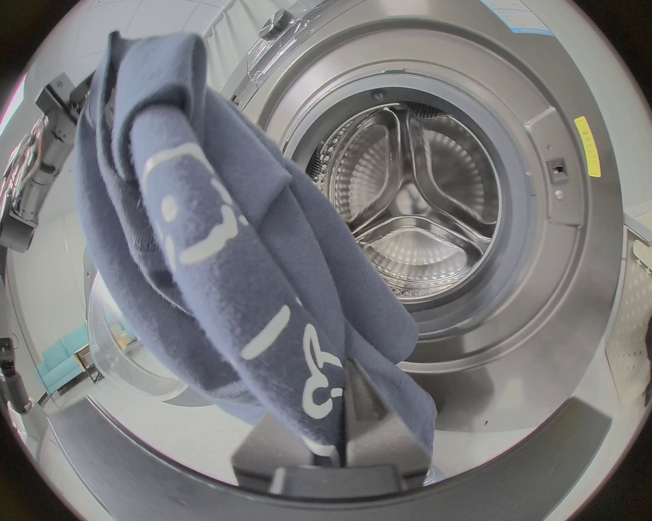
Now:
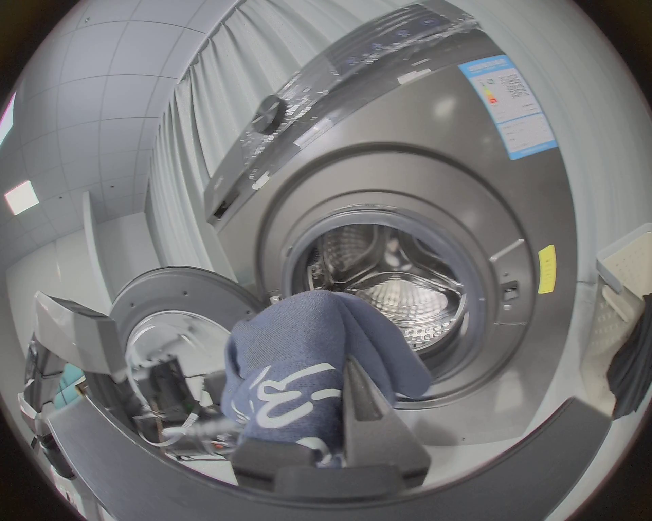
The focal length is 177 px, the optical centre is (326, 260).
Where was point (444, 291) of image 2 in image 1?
[463, 245]
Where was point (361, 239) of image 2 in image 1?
[372, 181]
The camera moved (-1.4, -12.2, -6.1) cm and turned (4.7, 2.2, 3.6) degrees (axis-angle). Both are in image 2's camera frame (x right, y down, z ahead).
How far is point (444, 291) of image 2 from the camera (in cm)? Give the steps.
Same point in image 1: (463, 245)
Lens distortion: too large to triangulate
Depth by eye ~ 45.8 cm
